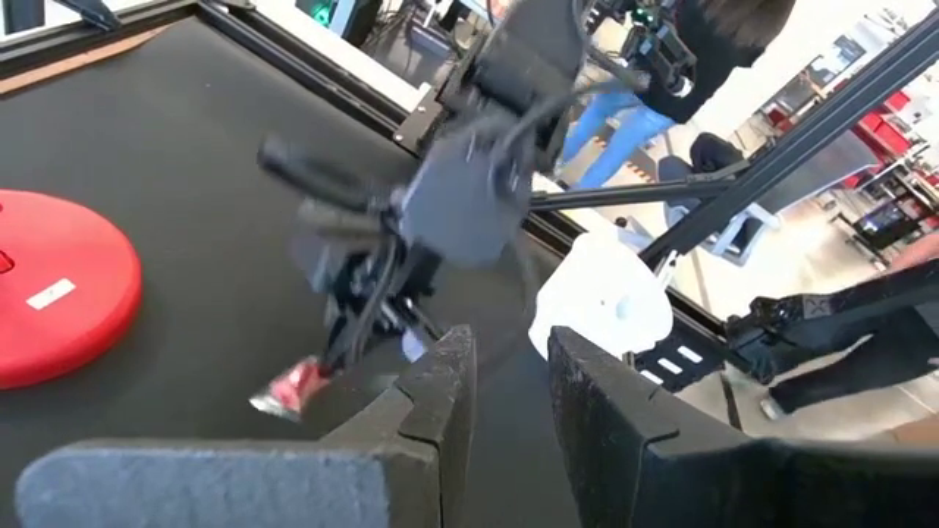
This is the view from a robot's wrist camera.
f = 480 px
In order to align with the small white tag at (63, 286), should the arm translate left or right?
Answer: To grasp the small white tag at (63, 286), the jaws have to slide left.
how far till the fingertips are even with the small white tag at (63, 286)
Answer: Only counting the approach direction, the small white tag at (63, 286) is forward of the fingertip plane by 7.9 in.
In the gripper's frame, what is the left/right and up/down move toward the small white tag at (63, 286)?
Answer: The sideways and vertical offset from the gripper's axis to the small white tag at (63, 286) is 11.4 in to the left and 2.6 in down.
